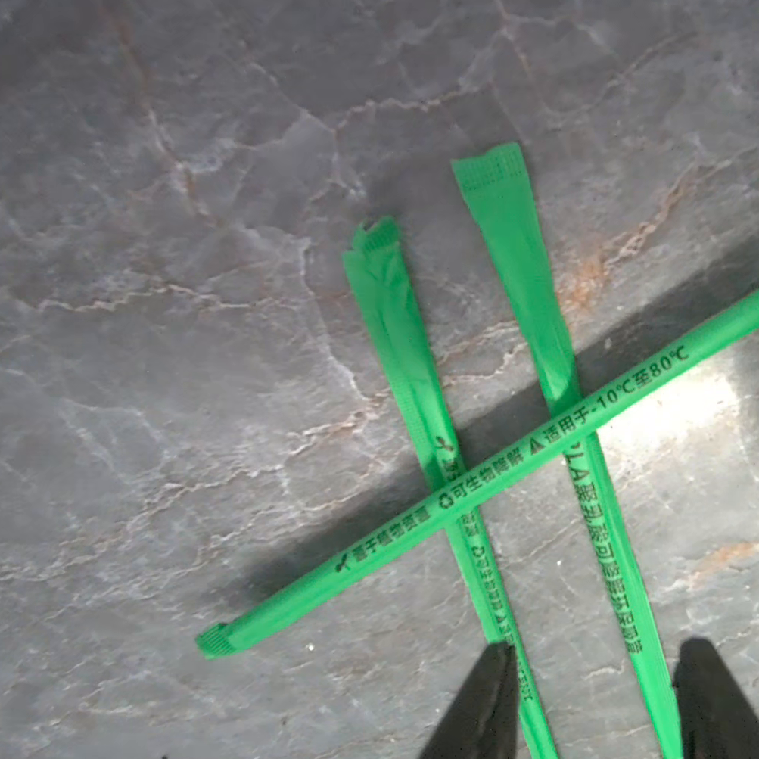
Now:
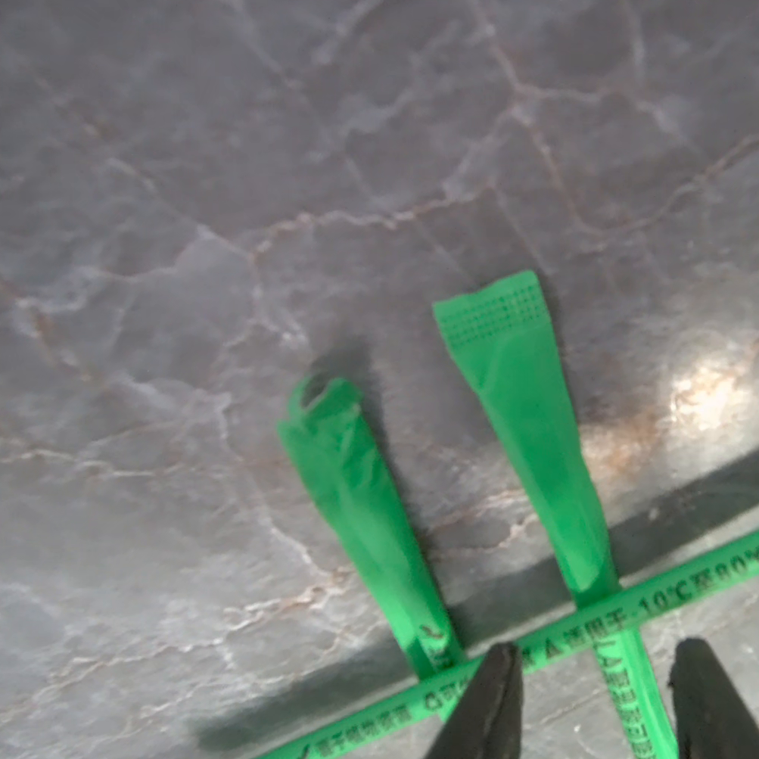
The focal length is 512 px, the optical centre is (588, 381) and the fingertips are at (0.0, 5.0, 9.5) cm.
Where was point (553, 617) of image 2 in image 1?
[535, 429]
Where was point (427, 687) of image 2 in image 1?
[441, 492]
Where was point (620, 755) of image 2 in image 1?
[596, 594]
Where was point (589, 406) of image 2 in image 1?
[557, 249]
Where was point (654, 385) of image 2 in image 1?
[602, 232]
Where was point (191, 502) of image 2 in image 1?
[272, 331]
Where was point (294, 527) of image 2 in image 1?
[346, 355]
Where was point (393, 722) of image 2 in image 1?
[414, 521]
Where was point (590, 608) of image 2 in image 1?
[562, 413]
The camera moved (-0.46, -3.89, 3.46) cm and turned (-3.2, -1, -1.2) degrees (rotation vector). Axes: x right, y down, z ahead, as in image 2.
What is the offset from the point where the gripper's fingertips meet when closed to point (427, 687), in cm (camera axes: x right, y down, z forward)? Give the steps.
In image 1: (441, 492)
Lens distortion: small
With the camera's turn undone = (441, 492) rotated by (3.2, 1, 1.2) degrees = (450, 459)
Disparity in y = 459 - 687 = -228 px
Pixels from centre = 459 - 381 = 78 px
Depth = (focal length * move down - pixels from centre * move ahead) / disparity = (512 * (-3.89) - 78 * 3.46) / (-228) = (-1991.68 - 269.88) / (-228) = -2261.56 / (-228) = 9.9 cm
Right of the camera: about -3.1 cm
Down from the camera: about 5.6 cm
From the fingertips = (right, down, depth) - fingertips = (-3.1, 5.6, 9.9) - (0.0, 5.0, 9.5) = (-3.1, 0.6, 0.4) cm
Between the fingers? maybe
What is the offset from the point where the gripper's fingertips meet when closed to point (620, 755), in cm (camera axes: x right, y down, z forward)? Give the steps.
In image 1: (596, 594)
Lens distortion: small
With the camera's turn undone = (596, 594) rotated by (3.2, 1, 1.2) degrees = (601, 561)
Disparity in y = 561 - 755 = -194 px
Pixels from centre = 561 - 381 = 180 px
Depth = (focal length * move down - pixels from centre * move ahead) / disparity = (512 * (-3.89) - 180 * 3.46) / (-194) = (-1991.68 - 622.8) / (-194) = -2614.48 / (-194) = 13.5 cm
Right of the camera: about 0.8 cm
Down from the camera: about 9.3 cm
From the fingertips = (right, down, depth) - fingertips = (0.8, 9.3, 13.5) - (0.0, 5.0, 9.5) = (0.8, 4.3, 4.0) cm
Between the fingers? no
